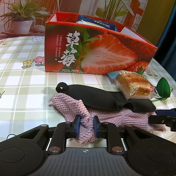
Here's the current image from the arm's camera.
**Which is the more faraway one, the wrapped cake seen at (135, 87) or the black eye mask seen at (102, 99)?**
the wrapped cake

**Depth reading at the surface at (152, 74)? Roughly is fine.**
0.40 metres

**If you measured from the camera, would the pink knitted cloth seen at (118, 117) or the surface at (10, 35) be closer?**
the pink knitted cloth seen at (118, 117)

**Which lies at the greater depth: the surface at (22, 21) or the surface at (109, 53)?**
the surface at (22, 21)

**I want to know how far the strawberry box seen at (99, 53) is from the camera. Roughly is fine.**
0.24 metres

